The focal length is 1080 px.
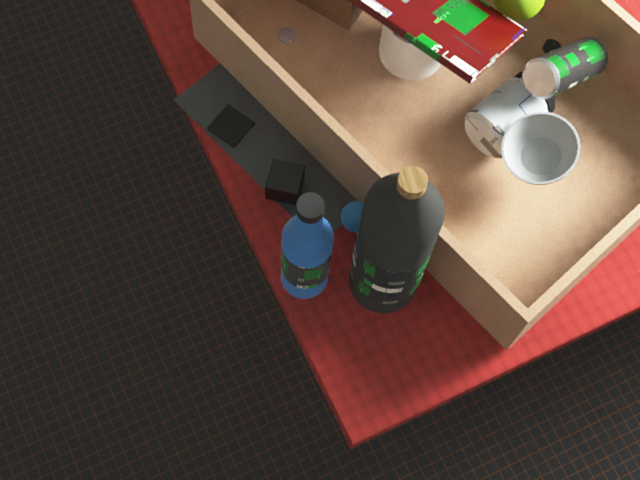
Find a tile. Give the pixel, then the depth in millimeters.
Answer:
(230, 126), 1436 millimeters

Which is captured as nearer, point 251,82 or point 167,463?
point 251,82

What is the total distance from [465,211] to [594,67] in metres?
0.249

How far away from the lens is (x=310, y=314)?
1.355 metres

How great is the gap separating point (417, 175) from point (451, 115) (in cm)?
39.6

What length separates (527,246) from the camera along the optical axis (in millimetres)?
1397

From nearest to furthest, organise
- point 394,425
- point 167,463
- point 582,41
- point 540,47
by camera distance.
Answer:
point 394,425
point 582,41
point 540,47
point 167,463

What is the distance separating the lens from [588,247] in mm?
1400

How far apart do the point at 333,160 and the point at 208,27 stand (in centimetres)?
24.4

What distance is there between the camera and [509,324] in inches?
50.60

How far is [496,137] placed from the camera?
4.526 feet

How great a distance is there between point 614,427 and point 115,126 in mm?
1131

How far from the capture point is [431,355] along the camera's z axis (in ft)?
4.404

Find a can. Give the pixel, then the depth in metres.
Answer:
[565,67], 1.349 metres

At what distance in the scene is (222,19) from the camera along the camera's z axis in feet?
4.476

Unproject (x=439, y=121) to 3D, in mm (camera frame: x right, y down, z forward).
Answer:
(161, -160, 1457)

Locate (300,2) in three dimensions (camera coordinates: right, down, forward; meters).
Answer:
(-0.027, -0.332, 1.512)

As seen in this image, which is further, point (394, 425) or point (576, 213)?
point (576, 213)

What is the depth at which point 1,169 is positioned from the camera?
2136mm
